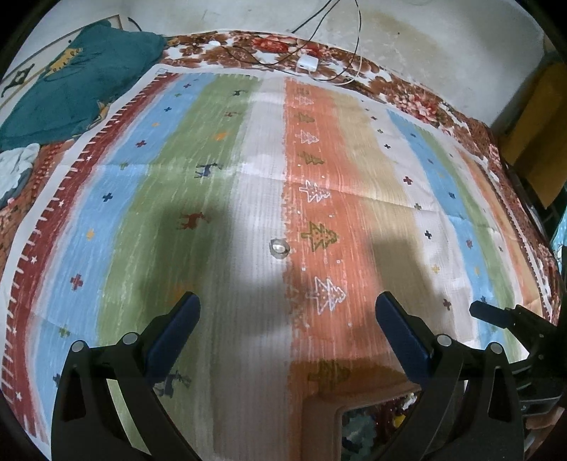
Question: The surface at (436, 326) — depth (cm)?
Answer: 21.6

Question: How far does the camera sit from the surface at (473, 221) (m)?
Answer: 0.370

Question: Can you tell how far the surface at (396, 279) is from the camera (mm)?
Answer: 242

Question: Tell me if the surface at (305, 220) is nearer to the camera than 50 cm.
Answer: yes

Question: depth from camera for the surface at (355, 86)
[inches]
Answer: 22.6

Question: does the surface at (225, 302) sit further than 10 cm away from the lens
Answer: yes

